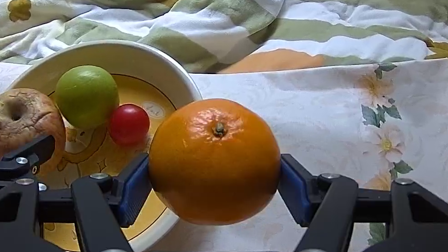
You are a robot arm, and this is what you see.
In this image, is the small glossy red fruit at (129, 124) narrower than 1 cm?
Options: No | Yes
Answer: No
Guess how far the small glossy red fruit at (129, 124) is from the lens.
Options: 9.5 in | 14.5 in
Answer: 9.5 in
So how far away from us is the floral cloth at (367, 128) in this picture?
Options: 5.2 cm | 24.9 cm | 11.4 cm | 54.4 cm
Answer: 24.9 cm
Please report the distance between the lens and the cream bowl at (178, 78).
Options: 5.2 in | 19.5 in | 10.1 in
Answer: 10.1 in
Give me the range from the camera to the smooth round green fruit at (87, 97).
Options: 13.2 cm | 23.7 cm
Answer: 23.7 cm
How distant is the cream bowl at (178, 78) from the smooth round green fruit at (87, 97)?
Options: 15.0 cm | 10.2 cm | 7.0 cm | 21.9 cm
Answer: 7.0 cm
